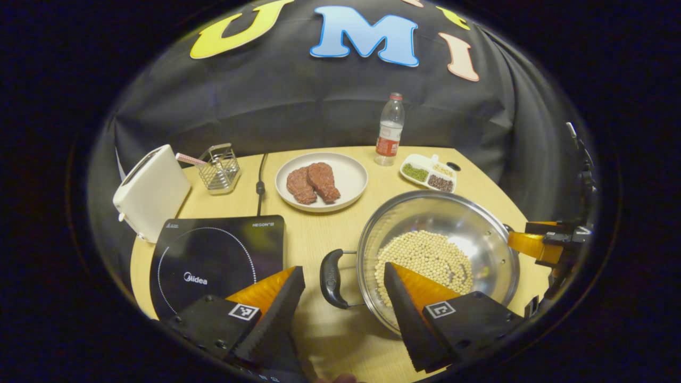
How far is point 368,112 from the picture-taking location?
47.7cm

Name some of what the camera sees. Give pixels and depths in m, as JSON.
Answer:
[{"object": "cooktop", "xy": [213, 260], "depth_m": 0.173}]

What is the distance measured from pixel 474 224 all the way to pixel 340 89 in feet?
1.667

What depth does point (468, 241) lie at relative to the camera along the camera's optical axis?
0.791 ft

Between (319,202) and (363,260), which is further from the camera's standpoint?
(319,202)

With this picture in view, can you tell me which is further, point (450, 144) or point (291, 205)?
point (450, 144)

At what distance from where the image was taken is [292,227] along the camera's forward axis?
0.303 meters

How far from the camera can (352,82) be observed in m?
0.395

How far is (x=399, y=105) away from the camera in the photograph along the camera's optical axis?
354mm

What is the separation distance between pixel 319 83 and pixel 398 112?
0.240 m

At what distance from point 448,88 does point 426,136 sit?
25.3 centimetres

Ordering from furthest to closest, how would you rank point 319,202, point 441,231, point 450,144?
point 450,144 → point 319,202 → point 441,231

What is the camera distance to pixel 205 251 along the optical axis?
181 millimetres

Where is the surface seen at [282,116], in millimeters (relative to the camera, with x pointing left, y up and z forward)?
(171, 261, 436)

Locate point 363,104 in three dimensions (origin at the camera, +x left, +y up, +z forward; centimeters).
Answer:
(-7.0, 31.1, 45.4)

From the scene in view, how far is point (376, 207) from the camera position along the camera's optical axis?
13.65 inches

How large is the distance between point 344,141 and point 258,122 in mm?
287

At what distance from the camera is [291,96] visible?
1.297 feet
